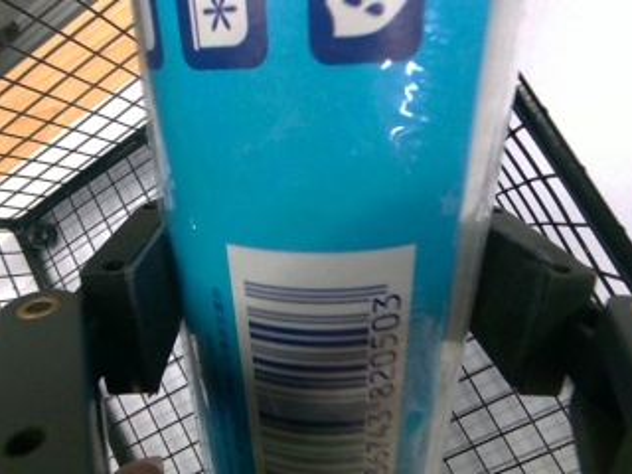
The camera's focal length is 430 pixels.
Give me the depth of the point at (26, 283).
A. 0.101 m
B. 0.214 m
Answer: B
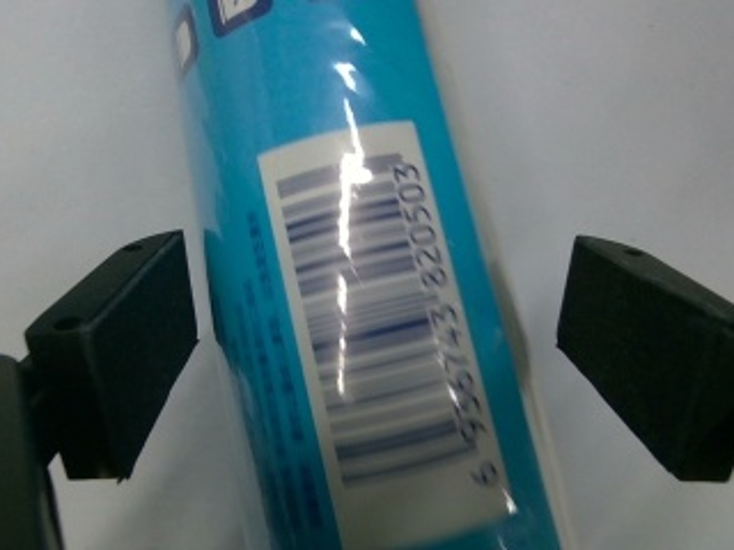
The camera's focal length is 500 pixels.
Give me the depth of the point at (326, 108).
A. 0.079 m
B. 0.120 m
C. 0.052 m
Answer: A
